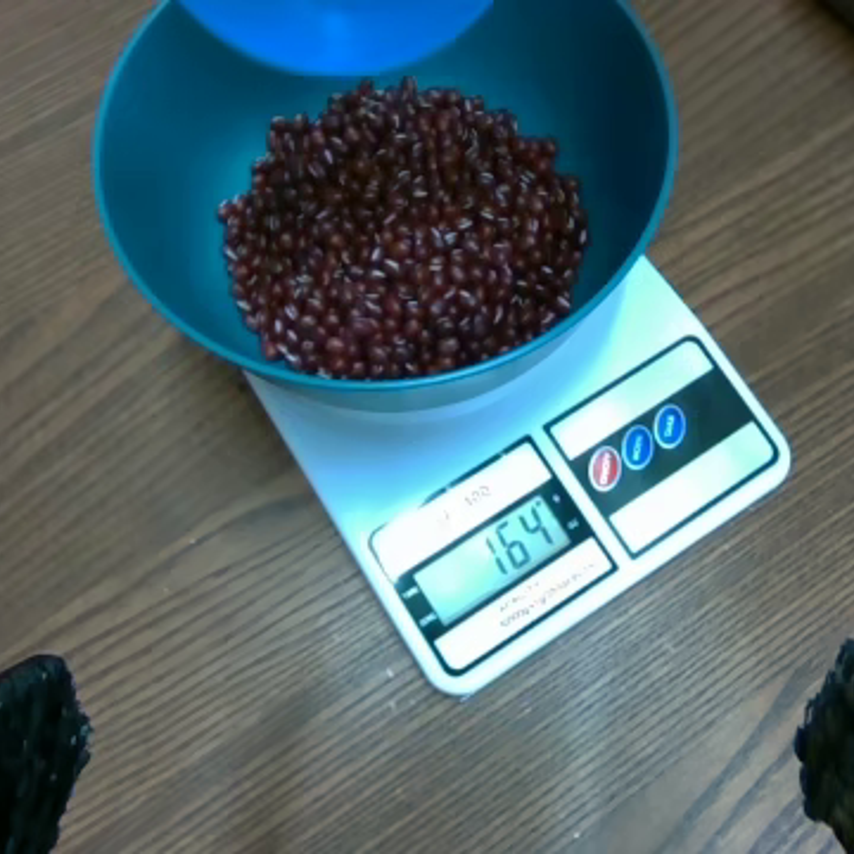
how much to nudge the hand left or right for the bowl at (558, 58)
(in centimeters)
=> right 3.5 centimetres
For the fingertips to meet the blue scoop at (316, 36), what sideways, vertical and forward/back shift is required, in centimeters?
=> left 5.0 centimetres, up 7.7 centimetres, forward 23.3 centimetres
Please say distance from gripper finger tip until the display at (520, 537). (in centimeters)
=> roughly 17.2 centimetres
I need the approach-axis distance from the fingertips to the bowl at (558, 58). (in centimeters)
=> roughly 22.2 centimetres
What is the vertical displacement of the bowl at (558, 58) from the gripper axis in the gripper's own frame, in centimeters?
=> up 7.1 centimetres
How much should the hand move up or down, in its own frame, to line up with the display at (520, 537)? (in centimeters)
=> down 7.8 centimetres
